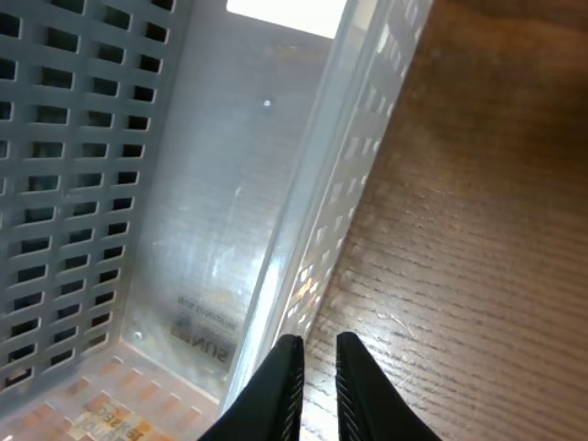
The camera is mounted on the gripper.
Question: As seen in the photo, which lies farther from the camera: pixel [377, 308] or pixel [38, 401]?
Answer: pixel [38, 401]

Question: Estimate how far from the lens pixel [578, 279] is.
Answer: 14 centimetres

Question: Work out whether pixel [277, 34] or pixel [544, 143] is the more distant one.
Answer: pixel [277, 34]

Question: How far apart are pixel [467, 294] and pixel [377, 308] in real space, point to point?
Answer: 4 centimetres

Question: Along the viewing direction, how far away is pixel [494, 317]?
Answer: 15 centimetres

